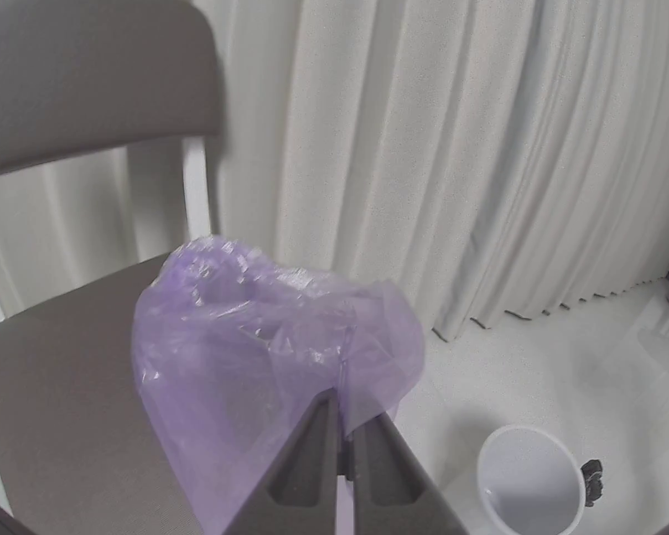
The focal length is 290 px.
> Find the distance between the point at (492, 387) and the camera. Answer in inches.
32 inches
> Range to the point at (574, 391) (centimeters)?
80 centimeters
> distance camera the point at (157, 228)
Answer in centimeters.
49 centimeters
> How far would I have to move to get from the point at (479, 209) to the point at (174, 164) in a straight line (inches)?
29 inches
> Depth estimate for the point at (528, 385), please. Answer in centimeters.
83 centimeters
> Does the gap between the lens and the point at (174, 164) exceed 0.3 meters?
yes
